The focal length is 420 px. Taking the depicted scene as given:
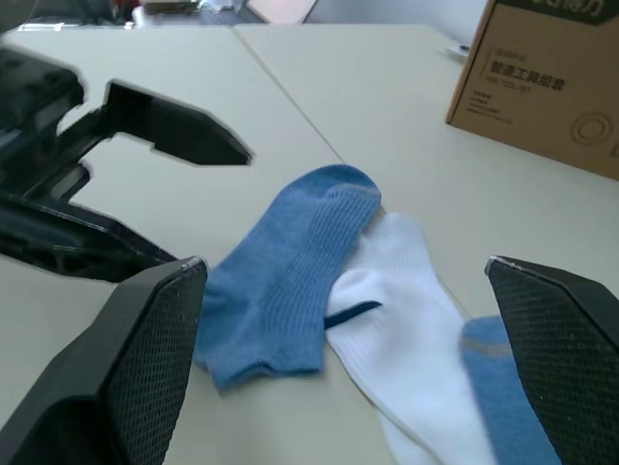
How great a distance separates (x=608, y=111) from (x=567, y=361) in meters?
0.471

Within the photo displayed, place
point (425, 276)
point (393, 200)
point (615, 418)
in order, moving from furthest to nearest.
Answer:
point (393, 200) → point (425, 276) → point (615, 418)

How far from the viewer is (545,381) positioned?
78 mm

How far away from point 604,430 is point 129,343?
0.240 ft

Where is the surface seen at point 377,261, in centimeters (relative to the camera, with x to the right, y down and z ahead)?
(4.5, 1.9, 27.9)

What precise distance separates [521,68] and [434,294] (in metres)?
0.305

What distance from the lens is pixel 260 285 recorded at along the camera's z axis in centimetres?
25.0

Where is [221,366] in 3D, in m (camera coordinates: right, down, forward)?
(-0.045, 0.069, 0.216)

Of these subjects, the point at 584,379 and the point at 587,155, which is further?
the point at 587,155

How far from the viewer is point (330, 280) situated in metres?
0.261

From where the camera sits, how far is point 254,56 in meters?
0.495

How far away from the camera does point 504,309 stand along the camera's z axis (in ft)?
0.314

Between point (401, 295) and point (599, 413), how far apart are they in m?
0.197

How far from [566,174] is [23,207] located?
1.539 feet

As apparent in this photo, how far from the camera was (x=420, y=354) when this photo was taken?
0.784 feet

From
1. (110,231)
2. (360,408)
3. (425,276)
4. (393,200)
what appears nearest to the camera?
(110,231)

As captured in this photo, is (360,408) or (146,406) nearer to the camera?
(146,406)

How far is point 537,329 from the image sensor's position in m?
0.081

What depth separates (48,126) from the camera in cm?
15.9

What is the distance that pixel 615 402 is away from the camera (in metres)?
0.061

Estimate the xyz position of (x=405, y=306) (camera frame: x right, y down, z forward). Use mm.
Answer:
(59, 45, 258)

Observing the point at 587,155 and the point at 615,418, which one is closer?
the point at 615,418

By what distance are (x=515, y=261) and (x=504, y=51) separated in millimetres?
419
